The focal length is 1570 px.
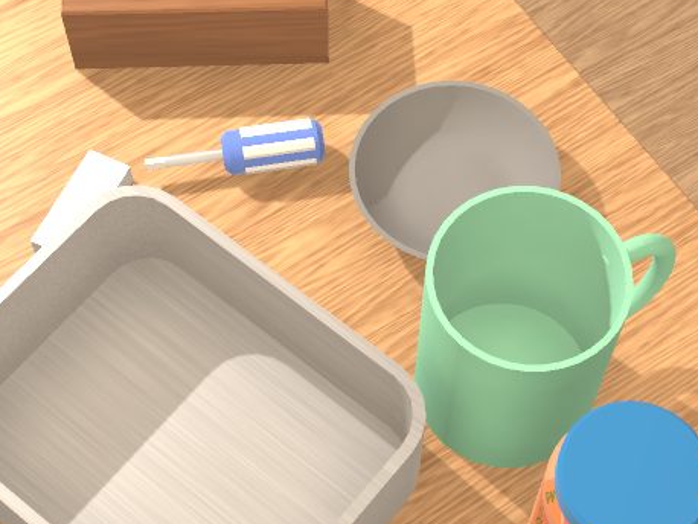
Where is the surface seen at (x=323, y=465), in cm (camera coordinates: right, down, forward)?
(-1.2, 9.4, 73.0)

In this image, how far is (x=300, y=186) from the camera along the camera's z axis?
801 mm

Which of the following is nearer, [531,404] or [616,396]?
[531,404]

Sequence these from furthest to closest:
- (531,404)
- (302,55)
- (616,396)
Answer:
(302,55) → (616,396) → (531,404)

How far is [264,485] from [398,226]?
147 mm

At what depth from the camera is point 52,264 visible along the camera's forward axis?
71.6 centimetres

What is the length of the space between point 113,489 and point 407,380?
14.9 cm

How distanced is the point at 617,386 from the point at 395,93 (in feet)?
0.644

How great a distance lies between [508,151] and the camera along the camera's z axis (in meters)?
0.802

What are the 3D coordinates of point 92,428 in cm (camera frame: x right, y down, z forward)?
(-11.9, 7.8, 73.8)

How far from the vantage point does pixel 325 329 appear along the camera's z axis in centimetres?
69.9

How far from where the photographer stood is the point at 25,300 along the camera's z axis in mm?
716

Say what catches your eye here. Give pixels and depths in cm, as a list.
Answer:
- bowl [444,157]: 80.4 cm
- screwdriver [258,148]: 78.4 cm
- mug [525,309]: 76.5 cm
- jar [616,511]: 59.5 cm

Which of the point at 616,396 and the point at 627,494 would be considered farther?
the point at 616,396

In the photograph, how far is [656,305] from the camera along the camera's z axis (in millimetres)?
771

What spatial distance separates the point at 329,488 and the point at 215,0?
0.824 feet

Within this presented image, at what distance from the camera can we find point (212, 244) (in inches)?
28.26

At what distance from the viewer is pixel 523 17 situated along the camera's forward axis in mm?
849
